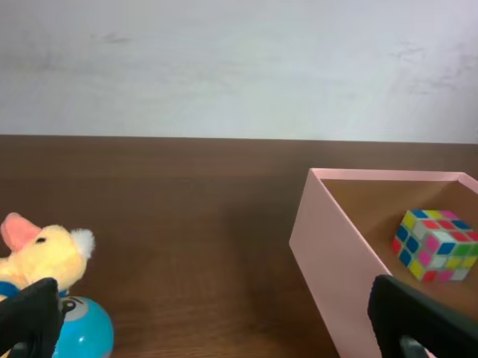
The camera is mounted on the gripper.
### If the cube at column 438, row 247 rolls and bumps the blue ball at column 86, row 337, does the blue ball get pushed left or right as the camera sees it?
left

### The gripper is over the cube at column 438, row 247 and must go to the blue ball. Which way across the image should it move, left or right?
left

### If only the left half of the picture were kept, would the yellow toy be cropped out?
no

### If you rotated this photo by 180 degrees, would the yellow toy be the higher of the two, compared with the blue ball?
no

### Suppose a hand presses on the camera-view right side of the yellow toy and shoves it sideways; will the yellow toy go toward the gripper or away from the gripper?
away from the gripper

